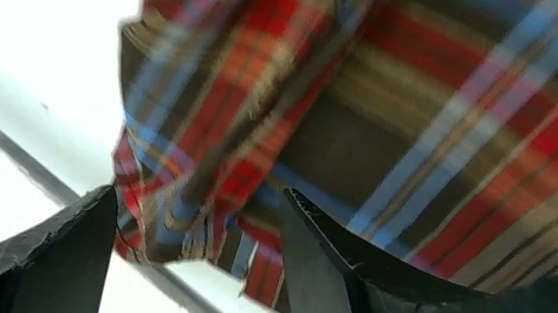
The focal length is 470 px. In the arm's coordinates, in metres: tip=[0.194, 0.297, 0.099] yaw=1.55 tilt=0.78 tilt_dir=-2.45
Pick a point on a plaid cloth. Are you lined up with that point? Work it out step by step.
Plaid cloth: at (354, 37)
Going straight down, the gripper lands at: (281, 146)
Offset right in the image ≈ 0.025 m
Offset up in the image ≈ 0.047 m
Image right, in the arm's axes = (cos(yaw), sin(yaw)) = (cos(1.55), sin(1.55)) = (0.021, 1.000)
Image up, in the arm's axes = (-sin(yaw), cos(yaw)) = (-1.000, 0.021)
Move = offset right × image right + offset up × image up = 0.025 × (0.021, 1.000) + 0.047 × (-1.000, 0.021) = (-0.046, 0.026) m
Target = tip + move = (0.194, 0.297) + (-0.046, 0.026) = (0.148, 0.323) m
Length of the move = √((-0.046)² + 0.026²) = 0.053 m
Lined up (within 0.02 m)? 0.053 ≥ 0.02, so no
